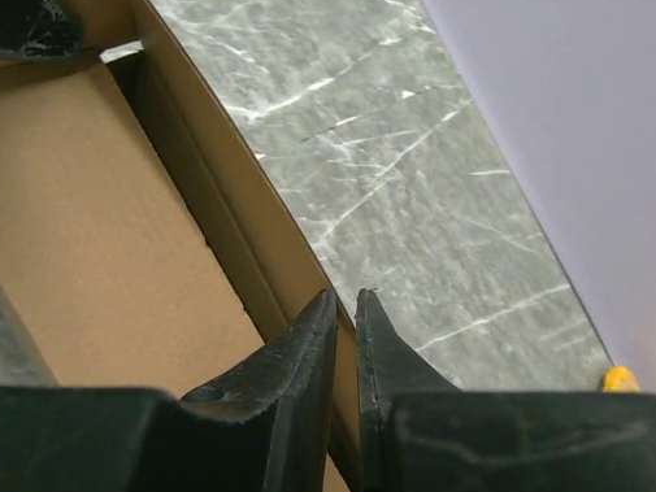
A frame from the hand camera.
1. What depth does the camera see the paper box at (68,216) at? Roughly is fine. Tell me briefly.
17 cm or so.
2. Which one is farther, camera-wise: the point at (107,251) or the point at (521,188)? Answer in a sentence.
The point at (521,188) sits farther back.
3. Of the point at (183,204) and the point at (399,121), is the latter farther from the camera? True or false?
true
